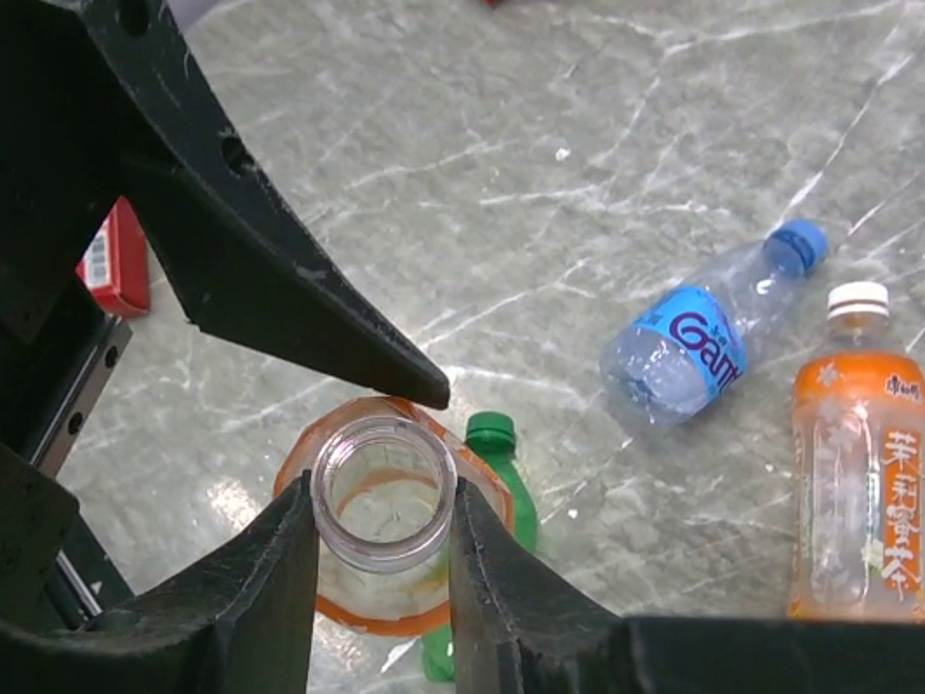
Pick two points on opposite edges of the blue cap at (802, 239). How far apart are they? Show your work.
Physical span: about 3.0 cm
Edges: (786, 223), (822, 259)
Span in pixels = sqrt((822 - 786)^2 + (259 - 223)^2) = 51 px
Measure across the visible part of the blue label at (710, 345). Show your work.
Physical span: about 6.1 cm
Edges: (663, 299), (740, 374)
Span in pixels = sqrt((740 - 663)^2 + (374 - 299)^2) = 107 px
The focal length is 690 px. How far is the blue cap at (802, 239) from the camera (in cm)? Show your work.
Depth = focal length * physical span / span in pixels = 690 * 3.0 / 51 = 40.6 cm
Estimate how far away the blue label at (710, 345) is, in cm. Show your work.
Depth = focal length * physical span / span in pixels = 690 * 6.1 / 107 = 39.3 cm
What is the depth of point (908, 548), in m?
0.34
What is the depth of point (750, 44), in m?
0.49
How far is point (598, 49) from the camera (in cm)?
50.9
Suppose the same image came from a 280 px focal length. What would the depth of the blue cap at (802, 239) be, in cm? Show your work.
Depth = focal length * physical span / span in pixels = 280 * 3.0 / 51 = 16.5 cm
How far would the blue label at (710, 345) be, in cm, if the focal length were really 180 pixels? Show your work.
Depth = focal length * physical span / span in pixels = 180 * 6.1 / 107 = 10.3 cm
